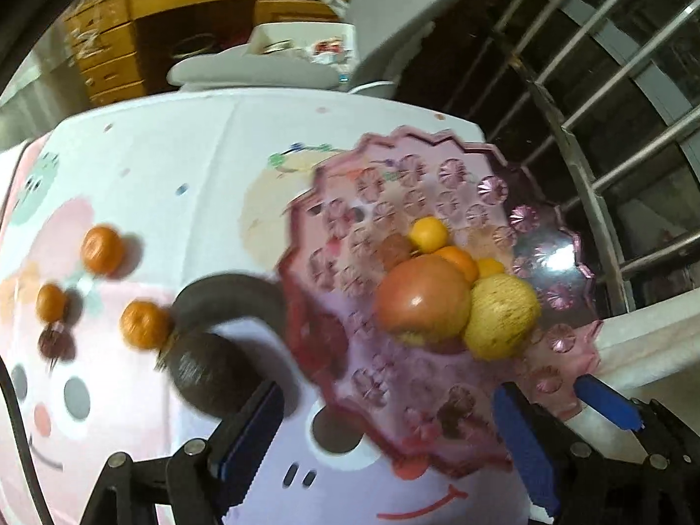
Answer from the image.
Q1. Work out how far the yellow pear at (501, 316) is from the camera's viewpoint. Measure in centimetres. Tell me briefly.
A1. Maybe 20.1 centimetres.

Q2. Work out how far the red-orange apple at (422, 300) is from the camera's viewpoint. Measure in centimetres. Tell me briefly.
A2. Maybe 19.5 centimetres.

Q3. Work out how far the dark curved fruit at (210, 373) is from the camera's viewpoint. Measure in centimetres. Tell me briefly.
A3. Maybe 16.1 centimetres.

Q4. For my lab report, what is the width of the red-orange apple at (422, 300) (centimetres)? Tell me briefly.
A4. About 6.7 centimetres across.

